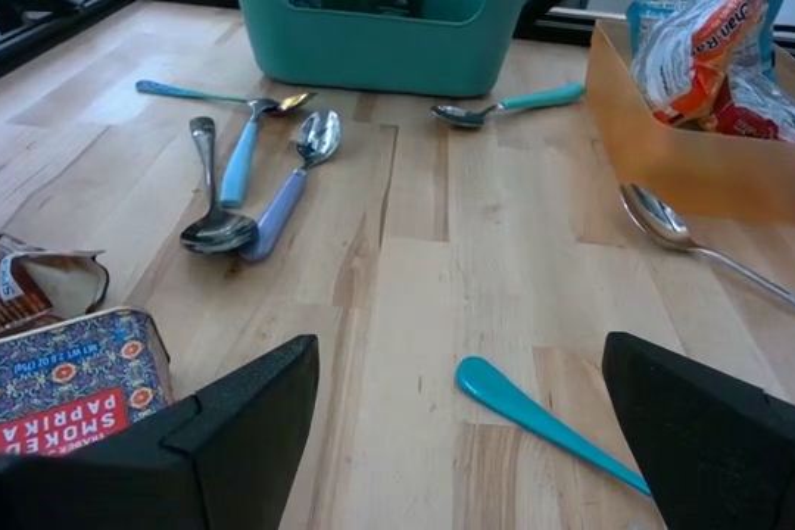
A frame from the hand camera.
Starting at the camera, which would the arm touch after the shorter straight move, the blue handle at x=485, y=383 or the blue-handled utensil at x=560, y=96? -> The blue handle
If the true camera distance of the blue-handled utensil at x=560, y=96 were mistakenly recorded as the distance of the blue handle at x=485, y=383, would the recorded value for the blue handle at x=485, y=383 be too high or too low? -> Too high
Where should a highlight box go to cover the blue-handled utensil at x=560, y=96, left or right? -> Right
